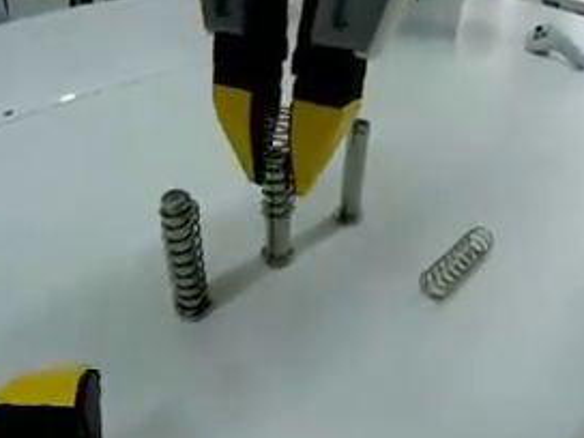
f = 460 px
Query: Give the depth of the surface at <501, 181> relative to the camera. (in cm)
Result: 29.7cm
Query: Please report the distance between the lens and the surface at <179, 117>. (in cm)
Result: 37.4cm
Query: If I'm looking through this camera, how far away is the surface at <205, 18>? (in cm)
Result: 17.3cm
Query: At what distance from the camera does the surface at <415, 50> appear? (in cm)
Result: 60.2cm
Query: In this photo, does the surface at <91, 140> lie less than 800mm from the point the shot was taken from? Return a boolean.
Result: true
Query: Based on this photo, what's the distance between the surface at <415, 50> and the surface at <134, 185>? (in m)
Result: 0.478m
